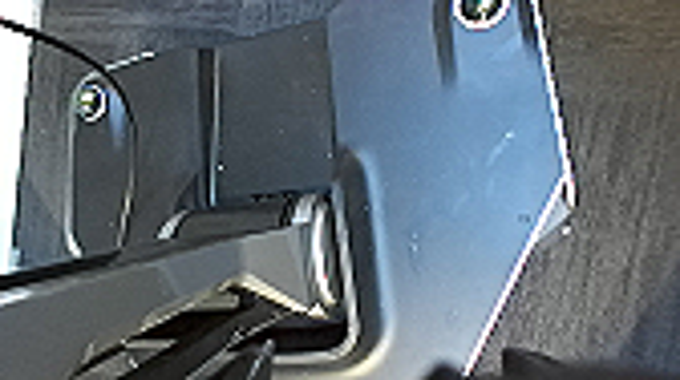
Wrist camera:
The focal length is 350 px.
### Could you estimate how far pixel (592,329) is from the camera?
60.3cm.

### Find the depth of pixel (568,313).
About 61.5cm.

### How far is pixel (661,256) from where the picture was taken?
It's 57.0cm away.

